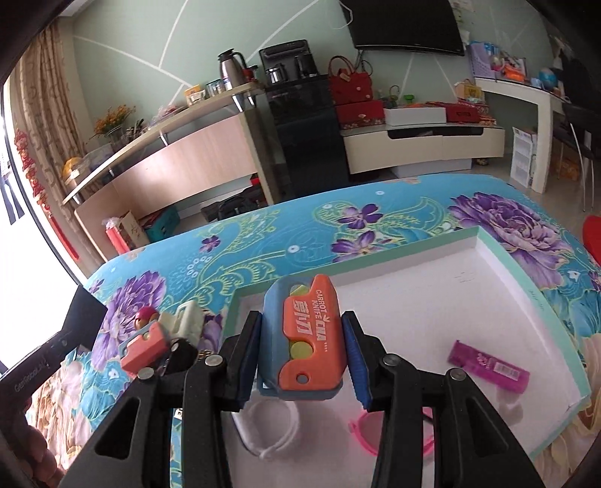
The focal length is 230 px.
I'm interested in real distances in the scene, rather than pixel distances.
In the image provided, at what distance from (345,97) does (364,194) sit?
3.827 feet

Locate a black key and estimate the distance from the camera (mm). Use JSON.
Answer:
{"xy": [180, 353], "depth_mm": 195}

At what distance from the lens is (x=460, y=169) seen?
4.070 feet

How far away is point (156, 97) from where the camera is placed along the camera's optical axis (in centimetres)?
109.9

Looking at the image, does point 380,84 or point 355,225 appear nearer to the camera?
point 355,225

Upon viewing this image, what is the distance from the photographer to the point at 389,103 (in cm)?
121.7

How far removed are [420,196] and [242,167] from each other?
49.34 inches

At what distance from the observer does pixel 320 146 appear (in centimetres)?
111.8

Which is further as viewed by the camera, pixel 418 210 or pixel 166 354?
pixel 418 210

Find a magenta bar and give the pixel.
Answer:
(488, 366)

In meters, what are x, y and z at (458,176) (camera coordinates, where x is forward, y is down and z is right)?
(0.347, -0.158, 0.306)

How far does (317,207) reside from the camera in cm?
36.8

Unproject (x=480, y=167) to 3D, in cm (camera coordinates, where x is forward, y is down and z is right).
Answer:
(123.9, -68.5, 136.5)

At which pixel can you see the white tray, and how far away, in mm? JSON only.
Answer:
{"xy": [376, 259], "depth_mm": 226}

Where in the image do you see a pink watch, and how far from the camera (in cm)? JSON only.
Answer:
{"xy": [364, 432], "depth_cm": 12.4}

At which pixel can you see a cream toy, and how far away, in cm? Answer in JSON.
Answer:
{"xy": [186, 319], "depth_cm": 22.6}

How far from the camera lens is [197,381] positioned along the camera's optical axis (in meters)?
0.06

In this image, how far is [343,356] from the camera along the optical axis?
92 millimetres

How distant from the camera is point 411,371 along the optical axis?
0.218ft

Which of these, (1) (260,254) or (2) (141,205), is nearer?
(1) (260,254)

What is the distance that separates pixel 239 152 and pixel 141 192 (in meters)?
0.80

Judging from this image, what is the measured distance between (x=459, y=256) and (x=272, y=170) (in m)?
1.16
